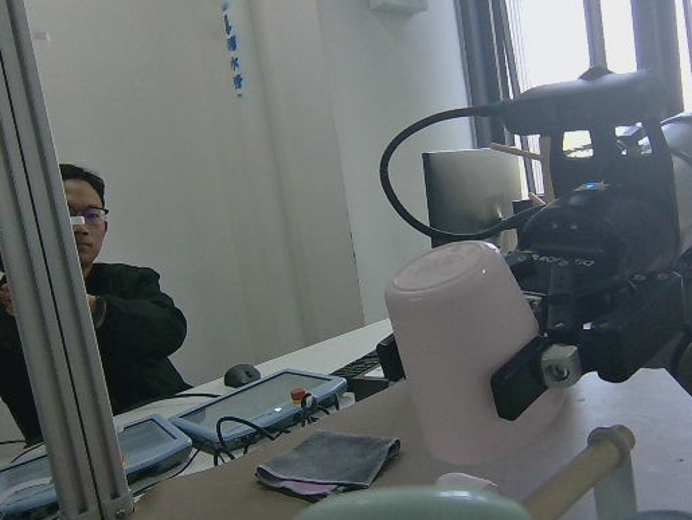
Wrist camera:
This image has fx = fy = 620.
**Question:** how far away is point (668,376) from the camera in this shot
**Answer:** I'd estimate 808 millimeters.

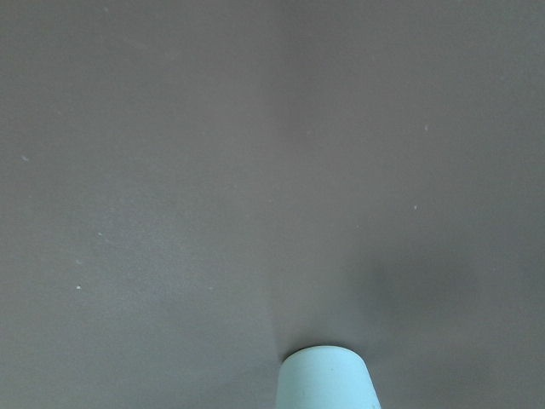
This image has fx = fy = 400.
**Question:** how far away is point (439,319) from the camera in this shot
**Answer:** I'd estimate 242 millimeters.

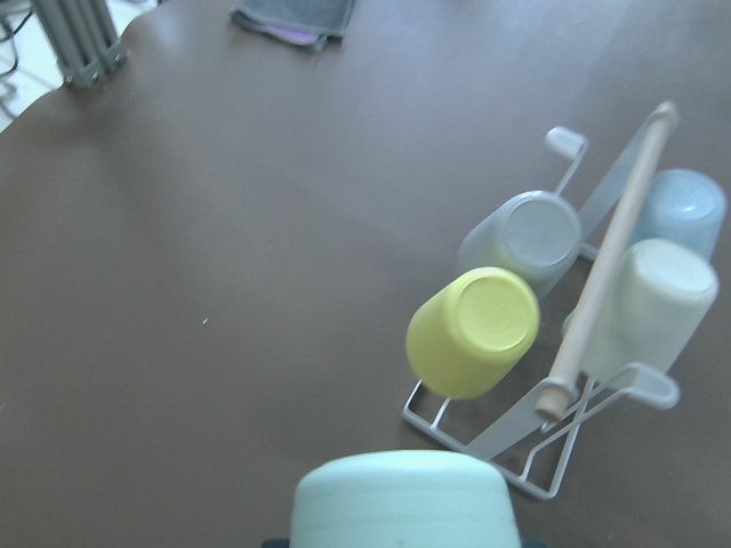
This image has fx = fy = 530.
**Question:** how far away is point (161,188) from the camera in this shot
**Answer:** I'd estimate 520 millimeters.

